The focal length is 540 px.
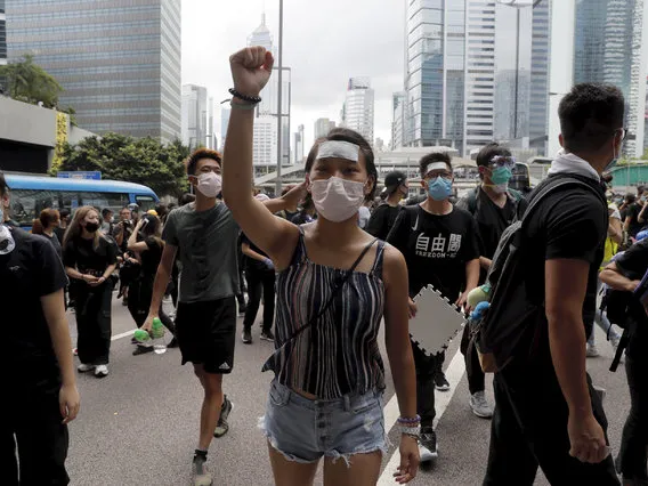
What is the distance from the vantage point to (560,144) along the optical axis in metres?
2.10

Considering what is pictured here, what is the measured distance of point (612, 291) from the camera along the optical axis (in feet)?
10.3

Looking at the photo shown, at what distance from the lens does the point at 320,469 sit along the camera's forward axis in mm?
3611

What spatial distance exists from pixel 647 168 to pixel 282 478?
67.6 meters

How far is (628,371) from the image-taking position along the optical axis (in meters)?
3.14

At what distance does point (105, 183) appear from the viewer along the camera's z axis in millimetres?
22818

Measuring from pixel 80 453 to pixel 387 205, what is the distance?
11.4 feet

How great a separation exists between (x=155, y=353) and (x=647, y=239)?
17.8ft

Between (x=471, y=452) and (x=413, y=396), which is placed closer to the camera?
(x=413, y=396)

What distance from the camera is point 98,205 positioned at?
71.5ft

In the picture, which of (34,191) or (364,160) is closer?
(364,160)

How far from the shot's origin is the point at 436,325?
11.8 ft

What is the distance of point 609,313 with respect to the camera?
3164 millimetres

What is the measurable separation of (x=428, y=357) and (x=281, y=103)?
859 inches

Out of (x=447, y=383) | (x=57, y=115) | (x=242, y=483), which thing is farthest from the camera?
(x=57, y=115)

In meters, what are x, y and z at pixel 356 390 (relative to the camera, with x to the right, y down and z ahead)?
(0.11, 0.52, 1.90)

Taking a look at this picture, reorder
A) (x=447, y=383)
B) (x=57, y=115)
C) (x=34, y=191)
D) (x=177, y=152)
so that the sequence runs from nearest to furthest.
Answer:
(x=447, y=383)
(x=34, y=191)
(x=57, y=115)
(x=177, y=152)

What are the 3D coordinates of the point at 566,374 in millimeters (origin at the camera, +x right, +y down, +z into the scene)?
(787, 428, 1756)

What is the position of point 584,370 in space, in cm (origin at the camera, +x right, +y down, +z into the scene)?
(85, 41, 176)

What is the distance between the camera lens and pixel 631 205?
40.5ft

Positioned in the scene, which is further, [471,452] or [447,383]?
[447,383]

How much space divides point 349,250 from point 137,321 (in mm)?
5699

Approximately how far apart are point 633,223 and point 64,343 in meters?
12.4
